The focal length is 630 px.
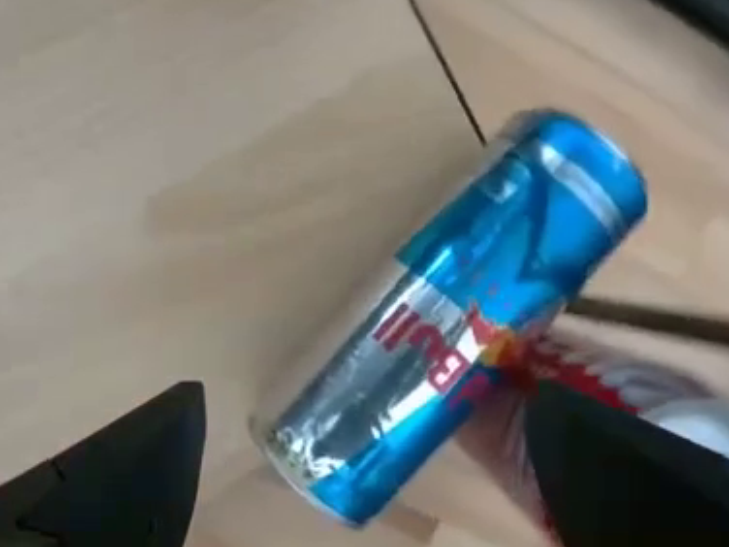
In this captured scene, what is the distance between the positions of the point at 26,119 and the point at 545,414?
19.5 cm

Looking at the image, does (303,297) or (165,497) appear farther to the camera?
(303,297)

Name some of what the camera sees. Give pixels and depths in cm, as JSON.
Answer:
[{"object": "blue can", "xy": [454, 348], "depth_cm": 18.6}]

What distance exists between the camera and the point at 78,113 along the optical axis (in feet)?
0.694

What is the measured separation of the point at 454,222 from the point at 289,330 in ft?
0.241

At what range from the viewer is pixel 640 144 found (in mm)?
291

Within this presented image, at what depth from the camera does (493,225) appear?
7.48 inches

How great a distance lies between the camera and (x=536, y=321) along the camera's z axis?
193mm

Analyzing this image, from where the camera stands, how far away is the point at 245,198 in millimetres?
223

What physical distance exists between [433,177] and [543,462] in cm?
14.8

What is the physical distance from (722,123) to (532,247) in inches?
6.50

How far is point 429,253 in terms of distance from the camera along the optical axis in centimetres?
19.1

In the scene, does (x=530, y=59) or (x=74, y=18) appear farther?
(x=530, y=59)

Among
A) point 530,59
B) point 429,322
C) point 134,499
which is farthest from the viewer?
point 530,59

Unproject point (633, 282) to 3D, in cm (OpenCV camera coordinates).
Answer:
(12.0, 0.4, 29.4)

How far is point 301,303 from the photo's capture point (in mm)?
228

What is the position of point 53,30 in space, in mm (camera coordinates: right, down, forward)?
(-106, -83, 209)

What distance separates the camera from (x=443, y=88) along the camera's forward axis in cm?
23.3
